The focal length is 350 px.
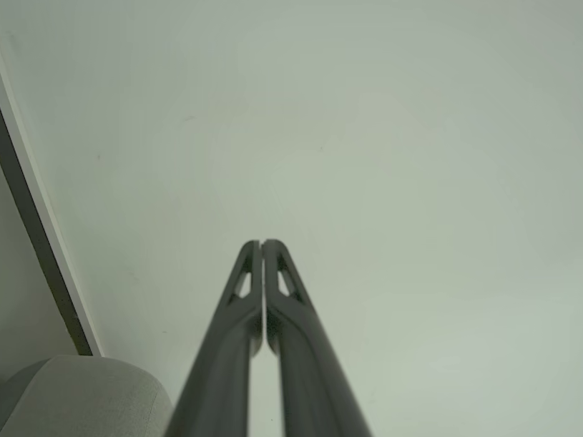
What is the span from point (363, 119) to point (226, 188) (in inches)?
11.00

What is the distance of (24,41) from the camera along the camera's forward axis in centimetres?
51.2

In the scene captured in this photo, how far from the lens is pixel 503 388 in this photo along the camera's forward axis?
3.420ft

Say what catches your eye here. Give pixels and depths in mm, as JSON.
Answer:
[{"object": "seat", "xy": [82, 408], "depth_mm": 539}]

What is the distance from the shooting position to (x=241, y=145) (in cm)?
63.0

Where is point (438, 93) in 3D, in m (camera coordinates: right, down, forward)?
(0.244, -0.210, 0.609)

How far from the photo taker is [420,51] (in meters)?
0.57

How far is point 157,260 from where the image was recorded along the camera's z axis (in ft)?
2.47

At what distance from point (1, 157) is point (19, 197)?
3.38 inches

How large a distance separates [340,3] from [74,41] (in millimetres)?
421

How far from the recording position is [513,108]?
630mm

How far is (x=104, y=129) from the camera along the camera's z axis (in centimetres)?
59.6

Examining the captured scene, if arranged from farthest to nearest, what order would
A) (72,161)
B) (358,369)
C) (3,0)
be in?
(358,369) > (72,161) > (3,0)

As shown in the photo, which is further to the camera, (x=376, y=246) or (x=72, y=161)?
(x=376, y=246)

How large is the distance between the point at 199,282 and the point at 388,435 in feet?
2.80

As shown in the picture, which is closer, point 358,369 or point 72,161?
point 72,161

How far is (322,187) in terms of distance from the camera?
0.69m

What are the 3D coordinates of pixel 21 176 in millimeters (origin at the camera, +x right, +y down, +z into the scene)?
(-533, -84, 627)
